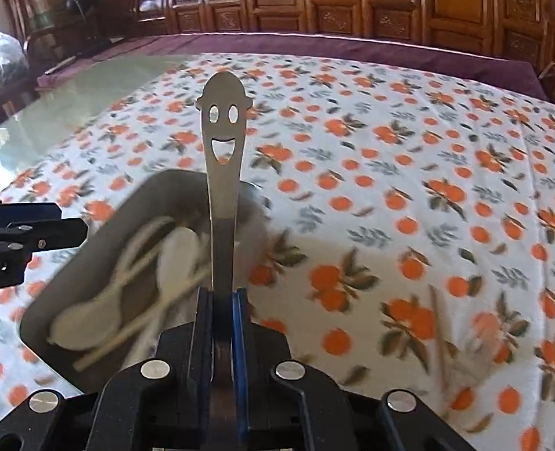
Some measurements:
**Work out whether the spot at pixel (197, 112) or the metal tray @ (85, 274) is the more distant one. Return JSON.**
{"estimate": "spot at pixel (197, 112)"}

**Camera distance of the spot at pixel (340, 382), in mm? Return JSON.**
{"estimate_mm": 225}

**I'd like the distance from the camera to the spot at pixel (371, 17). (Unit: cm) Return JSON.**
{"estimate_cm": 110.8}

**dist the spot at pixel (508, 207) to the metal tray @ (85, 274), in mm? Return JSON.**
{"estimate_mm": 419}

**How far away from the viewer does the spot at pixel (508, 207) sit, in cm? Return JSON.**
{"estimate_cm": 32.7}

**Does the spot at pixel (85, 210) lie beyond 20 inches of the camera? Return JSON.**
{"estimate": false}

